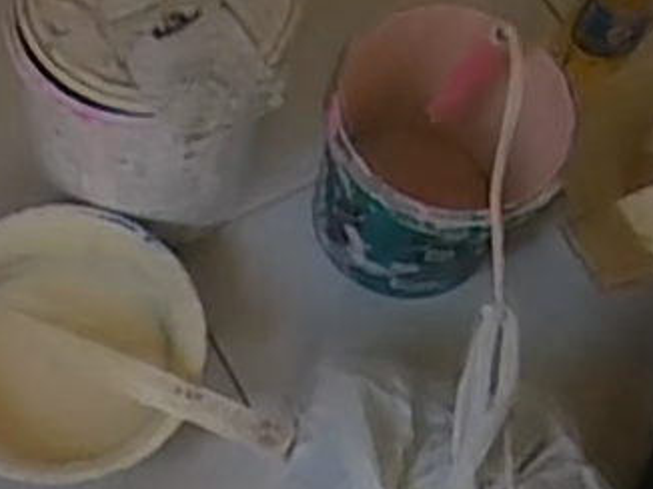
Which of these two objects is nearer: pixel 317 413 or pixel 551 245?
pixel 317 413

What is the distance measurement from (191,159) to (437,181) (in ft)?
0.749

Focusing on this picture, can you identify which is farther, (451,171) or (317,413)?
(451,171)

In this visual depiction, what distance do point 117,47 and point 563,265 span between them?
0.375 meters

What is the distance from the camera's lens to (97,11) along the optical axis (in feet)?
2.416

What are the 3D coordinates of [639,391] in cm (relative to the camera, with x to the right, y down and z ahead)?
(23.4, 11.2, 89.3)

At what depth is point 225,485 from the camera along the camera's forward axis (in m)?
0.780

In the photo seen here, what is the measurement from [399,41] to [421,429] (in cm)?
31.0

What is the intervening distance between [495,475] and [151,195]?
29.9 cm

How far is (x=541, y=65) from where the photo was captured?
0.814m

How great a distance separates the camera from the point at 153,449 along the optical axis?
29.79 inches

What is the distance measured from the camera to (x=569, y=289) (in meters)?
0.882

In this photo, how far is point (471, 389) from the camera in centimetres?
71.3

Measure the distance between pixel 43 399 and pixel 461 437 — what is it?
301 mm

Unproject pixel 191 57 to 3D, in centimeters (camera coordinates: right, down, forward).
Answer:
(-8.5, -11.8, 72.1)

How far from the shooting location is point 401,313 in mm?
913

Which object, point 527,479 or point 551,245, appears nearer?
point 527,479

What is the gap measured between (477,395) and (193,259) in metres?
0.278

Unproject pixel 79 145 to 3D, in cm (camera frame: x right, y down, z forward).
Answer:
(-16.8, -6.8, 77.0)

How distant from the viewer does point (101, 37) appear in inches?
28.64

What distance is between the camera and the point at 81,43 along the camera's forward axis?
72.3cm
